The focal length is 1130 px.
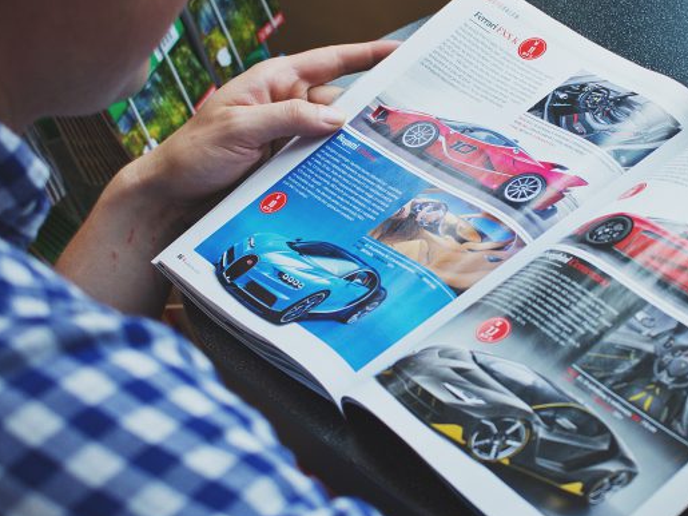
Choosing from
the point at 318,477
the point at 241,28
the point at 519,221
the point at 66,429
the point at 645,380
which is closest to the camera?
the point at 66,429

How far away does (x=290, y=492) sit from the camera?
1.79ft

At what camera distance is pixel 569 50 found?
0.93 meters

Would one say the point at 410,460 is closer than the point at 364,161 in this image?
Yes

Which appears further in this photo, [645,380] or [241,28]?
[241,28]

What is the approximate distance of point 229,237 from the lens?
0.90 m

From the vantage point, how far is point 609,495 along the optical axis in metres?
0.63

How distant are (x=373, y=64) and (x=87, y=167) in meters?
0.74

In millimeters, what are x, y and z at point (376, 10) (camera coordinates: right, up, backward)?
(62, 473, -2152)

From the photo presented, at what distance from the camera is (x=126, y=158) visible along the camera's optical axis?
5.20 feet

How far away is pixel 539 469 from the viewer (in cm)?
66

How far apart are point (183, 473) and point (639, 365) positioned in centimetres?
30

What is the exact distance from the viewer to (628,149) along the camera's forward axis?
84 cm

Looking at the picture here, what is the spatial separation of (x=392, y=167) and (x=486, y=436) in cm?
29

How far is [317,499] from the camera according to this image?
1.82 ft

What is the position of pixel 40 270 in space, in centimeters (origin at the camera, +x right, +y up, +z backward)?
(-16, -1, -62)

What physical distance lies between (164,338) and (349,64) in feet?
1.64

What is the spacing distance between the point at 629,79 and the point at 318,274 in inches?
11.8

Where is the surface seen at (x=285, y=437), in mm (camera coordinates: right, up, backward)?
(-65, -203, -1290)

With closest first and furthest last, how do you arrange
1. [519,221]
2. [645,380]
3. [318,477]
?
[645,380] < [519,221] < [318,477]

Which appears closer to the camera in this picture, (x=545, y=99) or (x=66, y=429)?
(x=66, y=429)

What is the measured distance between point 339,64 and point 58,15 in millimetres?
389

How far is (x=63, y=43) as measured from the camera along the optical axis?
70cm
